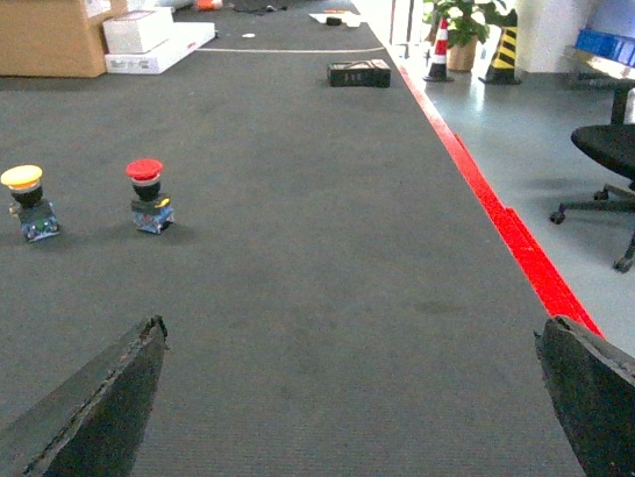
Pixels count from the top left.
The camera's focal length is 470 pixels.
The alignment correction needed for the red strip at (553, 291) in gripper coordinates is 22.9 cm to the right and 21.7 cm down.
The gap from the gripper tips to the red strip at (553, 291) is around 43.1 cm.
